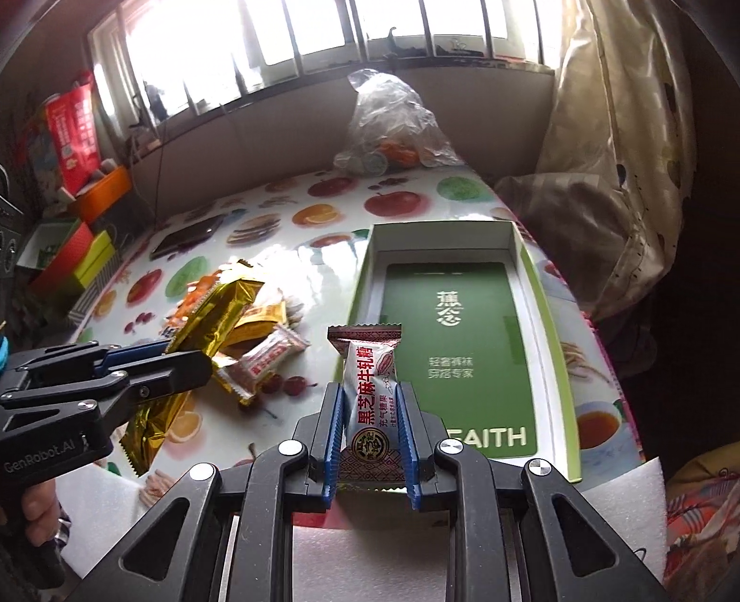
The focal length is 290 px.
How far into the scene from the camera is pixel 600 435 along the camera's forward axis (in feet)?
0.453

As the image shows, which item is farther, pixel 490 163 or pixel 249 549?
pixel 490 163

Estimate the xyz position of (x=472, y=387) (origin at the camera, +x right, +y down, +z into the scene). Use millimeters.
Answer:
(72, 60, 190)

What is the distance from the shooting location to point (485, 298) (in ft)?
0.804

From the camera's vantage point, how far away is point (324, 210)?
433 mm

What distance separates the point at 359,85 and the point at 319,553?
0.596 metres

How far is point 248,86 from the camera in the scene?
49.5 cm

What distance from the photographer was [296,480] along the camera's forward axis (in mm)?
67

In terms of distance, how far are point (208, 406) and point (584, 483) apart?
29.5 centimetres

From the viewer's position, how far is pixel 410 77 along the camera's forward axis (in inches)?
19.09

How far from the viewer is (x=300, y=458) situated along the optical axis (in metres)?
0.072

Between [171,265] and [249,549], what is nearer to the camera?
[249,549]

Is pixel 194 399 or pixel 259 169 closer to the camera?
pixel 194 399

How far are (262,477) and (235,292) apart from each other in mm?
99

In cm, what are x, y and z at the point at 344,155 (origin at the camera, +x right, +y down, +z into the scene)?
(-4.8, -27.5, 50.5)

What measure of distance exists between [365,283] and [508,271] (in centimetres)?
14.0

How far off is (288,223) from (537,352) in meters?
0.373

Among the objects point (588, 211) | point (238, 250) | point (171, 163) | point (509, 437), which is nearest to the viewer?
point (509, 437)

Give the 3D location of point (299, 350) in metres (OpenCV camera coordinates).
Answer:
(-0.060, 0.042, 0.242)

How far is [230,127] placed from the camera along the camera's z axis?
537 millimetres

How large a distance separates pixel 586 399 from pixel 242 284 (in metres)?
0.235

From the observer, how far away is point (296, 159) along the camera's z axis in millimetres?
597

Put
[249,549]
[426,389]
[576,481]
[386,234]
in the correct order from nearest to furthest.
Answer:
[249,549] < [576,481] < [426,389] < [386,234]
